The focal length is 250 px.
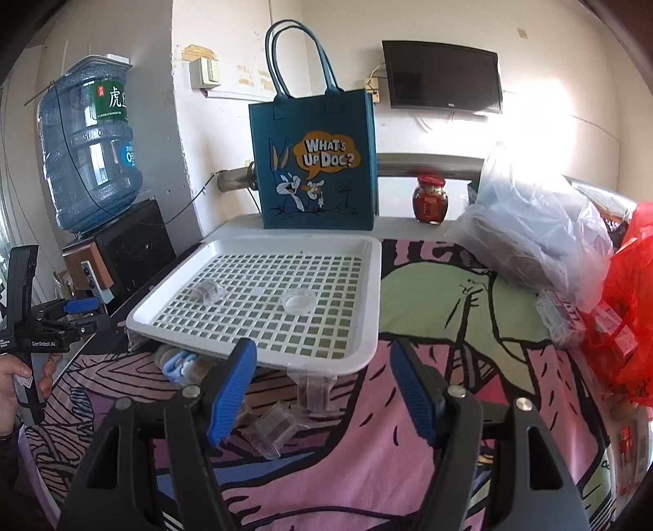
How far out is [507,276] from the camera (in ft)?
0.963

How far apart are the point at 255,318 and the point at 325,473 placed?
18.9 centimetres

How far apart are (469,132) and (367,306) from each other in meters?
1.584

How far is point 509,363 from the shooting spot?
19.1cm

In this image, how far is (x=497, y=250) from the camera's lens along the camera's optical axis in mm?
306

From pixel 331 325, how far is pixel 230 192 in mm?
594

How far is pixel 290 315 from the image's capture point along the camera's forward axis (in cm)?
28.5

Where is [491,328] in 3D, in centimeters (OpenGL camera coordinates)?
(19.2, -6.0, -23.6)

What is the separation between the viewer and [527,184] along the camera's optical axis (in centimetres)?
23.8

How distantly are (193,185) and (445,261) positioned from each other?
58.6cm

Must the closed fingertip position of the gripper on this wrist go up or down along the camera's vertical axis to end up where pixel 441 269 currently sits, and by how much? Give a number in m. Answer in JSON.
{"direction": "up", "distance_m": 0.047}

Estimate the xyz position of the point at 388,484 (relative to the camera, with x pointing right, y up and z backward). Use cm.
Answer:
(4.7, -14.9, -12.8)

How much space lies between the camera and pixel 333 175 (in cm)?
48.8

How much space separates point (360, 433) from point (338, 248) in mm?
283

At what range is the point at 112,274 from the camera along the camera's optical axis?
0.391 m

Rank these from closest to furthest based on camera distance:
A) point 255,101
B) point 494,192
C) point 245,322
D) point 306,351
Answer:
point 306,351 < point 245,322 < point 494,192 < point 255,101

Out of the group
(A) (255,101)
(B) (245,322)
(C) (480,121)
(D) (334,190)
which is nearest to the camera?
(B) (245,322)

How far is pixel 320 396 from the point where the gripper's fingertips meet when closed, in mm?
70

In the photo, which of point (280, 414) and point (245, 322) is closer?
point (280, 414)

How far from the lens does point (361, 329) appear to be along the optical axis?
0.227m

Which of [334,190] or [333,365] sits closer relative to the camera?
[333,365]

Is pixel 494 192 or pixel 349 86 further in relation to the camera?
pixel 349 86

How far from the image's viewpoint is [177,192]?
1.774ft

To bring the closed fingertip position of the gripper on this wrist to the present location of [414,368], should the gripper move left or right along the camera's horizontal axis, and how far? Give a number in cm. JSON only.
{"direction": "right", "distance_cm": 3.4}

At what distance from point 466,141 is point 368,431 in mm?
1675

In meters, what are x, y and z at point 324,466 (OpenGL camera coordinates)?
(0.001, -0.142, -0.147)

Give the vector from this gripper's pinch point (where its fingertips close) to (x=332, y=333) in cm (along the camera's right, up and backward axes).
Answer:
(0.8, -2.3, -12.4)
